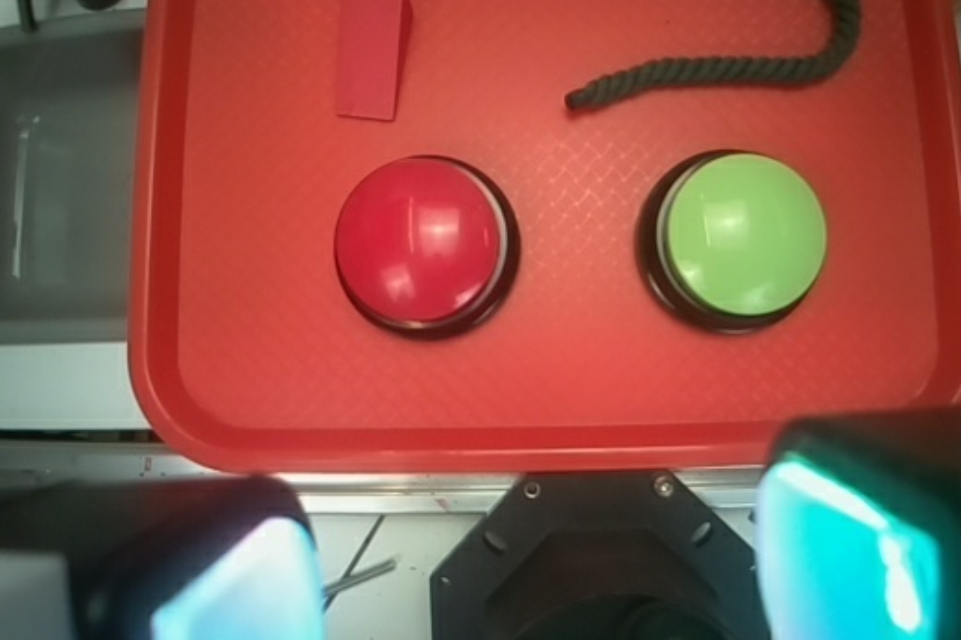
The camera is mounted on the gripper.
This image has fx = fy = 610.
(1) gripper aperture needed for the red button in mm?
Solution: 80
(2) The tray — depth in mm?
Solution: 293
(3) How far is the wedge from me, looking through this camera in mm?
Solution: 301
